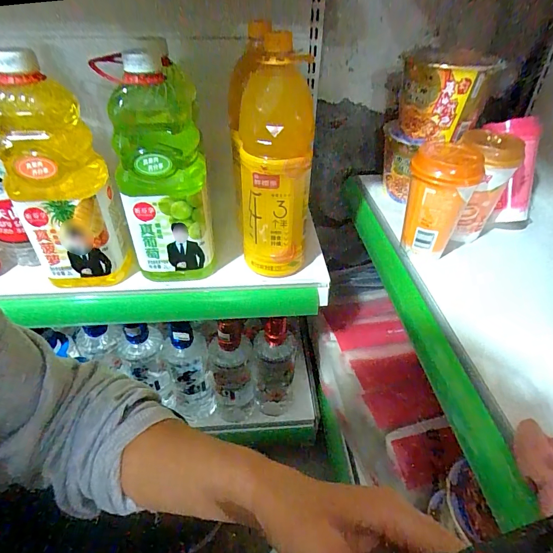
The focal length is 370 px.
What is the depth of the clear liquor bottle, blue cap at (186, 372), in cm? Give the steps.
Edge pixels: (178, 321), (197, 423)
Real size: about 17.5 cm
Size in the image = sqrt((197 - 178)^2 + (423 - 321)^2) = 104 px
Depth = focal length * real size / size in the image = 370 * 17.5 / 104 = 62.3 cm
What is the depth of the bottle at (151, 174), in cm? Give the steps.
Edge pixels: (137, 39), (193, 279)
Real size: about 31.9 cm
Size in the image = sqrt((193 - 137)^2 + (279 - 39)^2) = 246 px
Depth = focal length * real size / size in the image = 370 * 31.9 / 246 = 48.0 cm
